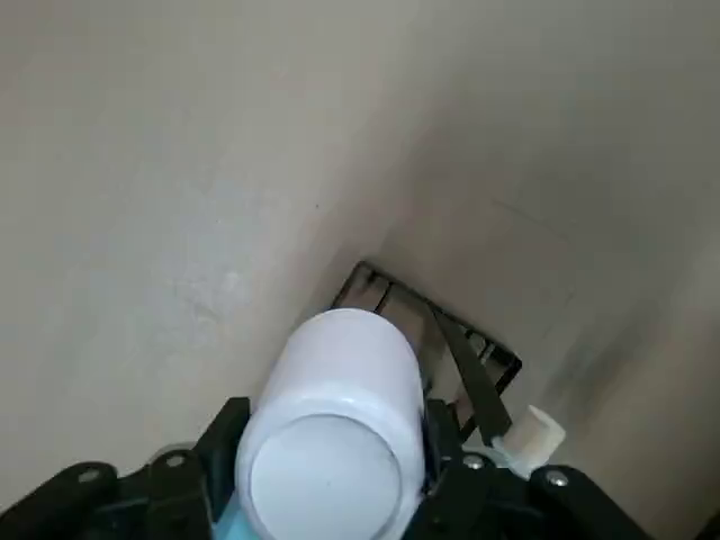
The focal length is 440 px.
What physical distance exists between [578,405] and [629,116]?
0.201 metres

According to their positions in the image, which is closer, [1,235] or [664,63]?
[664,63]

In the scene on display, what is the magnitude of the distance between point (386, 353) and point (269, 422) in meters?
0.050

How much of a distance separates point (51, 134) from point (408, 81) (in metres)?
0.240

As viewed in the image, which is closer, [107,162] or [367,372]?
[367,372]

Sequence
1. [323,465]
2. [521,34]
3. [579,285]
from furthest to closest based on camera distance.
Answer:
[579,285] → [521,34] → [323,465]

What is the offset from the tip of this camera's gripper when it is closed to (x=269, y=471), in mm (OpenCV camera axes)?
(-19, 8, -27)

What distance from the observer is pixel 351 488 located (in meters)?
0.130

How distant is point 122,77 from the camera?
0.283 metres

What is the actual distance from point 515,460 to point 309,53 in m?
0.260

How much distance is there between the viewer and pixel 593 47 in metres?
0.274

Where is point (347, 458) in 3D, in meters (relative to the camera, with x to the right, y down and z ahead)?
(-0.004, 0.054, 0.129)

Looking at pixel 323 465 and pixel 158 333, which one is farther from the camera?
pixel 158 333

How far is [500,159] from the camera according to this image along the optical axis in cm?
28.7

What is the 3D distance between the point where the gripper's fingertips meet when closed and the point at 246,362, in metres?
0.175

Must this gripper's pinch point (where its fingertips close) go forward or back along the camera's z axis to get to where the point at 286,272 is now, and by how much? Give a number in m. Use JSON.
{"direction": "forward", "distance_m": 0.147}

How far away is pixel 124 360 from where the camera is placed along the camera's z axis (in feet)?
1.035

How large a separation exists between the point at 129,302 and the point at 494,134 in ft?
0.905

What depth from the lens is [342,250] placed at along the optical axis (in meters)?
0.300

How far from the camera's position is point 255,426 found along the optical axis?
129mm

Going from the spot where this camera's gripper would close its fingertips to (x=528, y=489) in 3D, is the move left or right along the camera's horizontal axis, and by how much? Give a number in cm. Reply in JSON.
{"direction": "right", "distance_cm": 4.7}

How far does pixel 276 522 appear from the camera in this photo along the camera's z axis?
0.132 meters

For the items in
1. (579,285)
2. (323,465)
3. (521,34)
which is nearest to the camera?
(323,465)

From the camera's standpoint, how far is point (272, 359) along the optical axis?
313mm

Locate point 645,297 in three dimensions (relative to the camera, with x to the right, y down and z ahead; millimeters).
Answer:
(196, 15, 300)

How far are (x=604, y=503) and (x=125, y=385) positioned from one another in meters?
0.322

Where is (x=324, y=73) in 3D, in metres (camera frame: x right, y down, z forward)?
(-0.024, -0.131, 0.280)
